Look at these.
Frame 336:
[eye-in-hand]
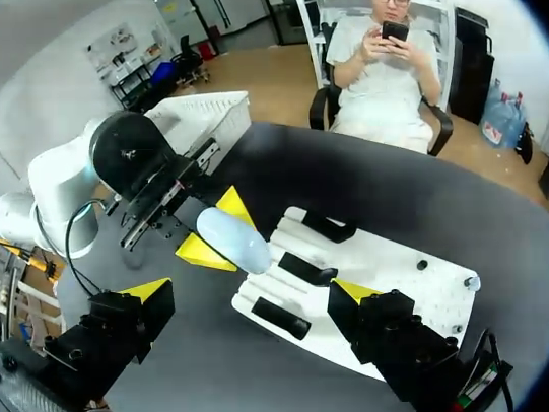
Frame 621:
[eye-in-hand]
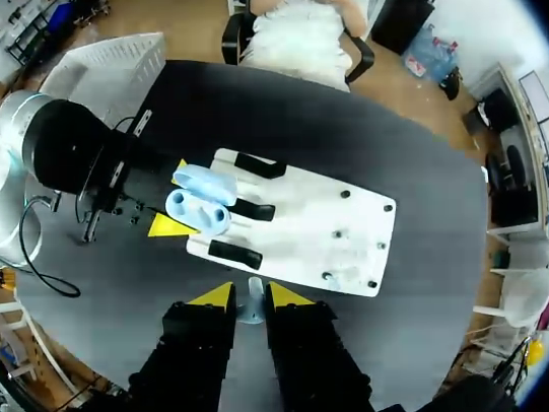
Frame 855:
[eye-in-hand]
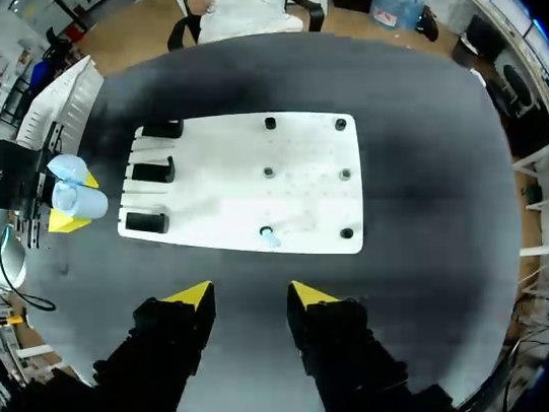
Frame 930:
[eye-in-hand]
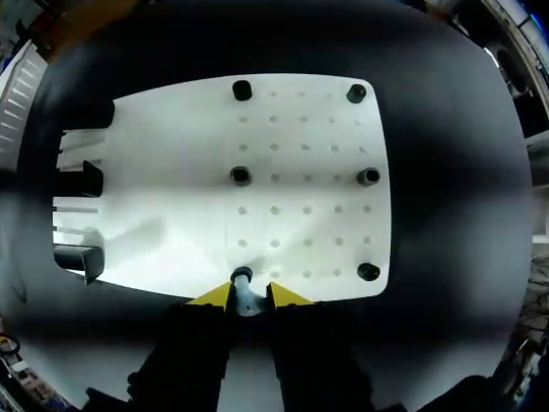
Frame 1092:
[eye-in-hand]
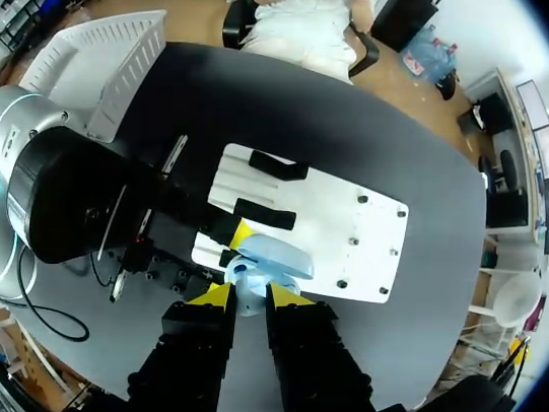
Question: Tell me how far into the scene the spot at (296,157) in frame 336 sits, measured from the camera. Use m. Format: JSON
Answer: {"result_m": 0.362}

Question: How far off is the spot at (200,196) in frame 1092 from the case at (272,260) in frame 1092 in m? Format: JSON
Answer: {"result_m": 0.173}

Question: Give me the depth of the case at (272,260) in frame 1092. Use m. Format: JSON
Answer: {"result_m": 0.119}

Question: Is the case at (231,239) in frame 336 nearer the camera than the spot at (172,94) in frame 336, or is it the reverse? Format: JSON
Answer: {"result": "case at (231,239) in frame 336"}

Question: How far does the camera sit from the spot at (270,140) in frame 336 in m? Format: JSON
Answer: {"result_m": 0.406}

